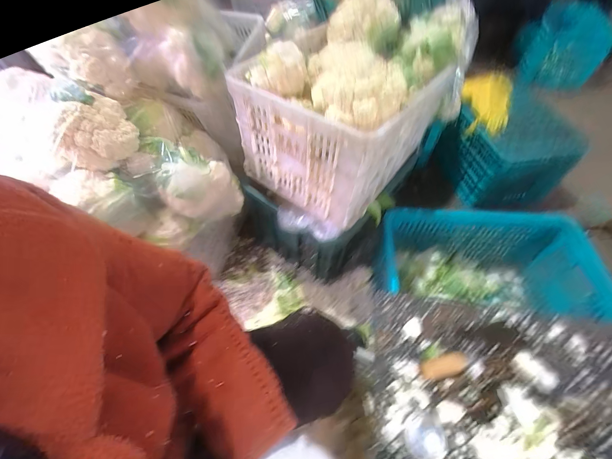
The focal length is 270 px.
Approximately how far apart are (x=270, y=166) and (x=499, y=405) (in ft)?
2.08

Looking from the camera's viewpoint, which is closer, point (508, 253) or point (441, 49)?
point (441, 49)

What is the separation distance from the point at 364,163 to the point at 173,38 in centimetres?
44.8

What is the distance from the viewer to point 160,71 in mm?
568

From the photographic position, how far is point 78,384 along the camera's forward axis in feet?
0.42

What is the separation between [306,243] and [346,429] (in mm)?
456

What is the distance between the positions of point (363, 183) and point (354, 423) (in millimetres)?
553

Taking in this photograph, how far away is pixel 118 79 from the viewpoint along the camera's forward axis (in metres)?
0.55

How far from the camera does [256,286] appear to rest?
92.7 cm

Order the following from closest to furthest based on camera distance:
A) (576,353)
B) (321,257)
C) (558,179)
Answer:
(576,353), (321,257), (558,179)

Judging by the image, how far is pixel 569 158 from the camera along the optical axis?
3.046 feet

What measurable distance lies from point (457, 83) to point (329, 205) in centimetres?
72.4

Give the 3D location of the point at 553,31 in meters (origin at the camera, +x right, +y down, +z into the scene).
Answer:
(1.375, -1.100, 1.484)

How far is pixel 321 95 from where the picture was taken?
493mm

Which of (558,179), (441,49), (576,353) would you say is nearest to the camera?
(576,353)

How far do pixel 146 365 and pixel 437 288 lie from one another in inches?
32.95

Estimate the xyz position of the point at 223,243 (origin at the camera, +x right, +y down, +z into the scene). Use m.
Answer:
(-0.304, 0.051, 0.989)

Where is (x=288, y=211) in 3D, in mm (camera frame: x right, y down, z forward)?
(-43, -44, 666)

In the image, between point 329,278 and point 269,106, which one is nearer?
point 269,106

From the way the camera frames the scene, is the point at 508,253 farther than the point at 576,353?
Yes

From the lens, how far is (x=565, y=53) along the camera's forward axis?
149.5cm

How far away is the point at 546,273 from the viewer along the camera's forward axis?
80.6cm

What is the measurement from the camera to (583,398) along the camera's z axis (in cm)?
43.0
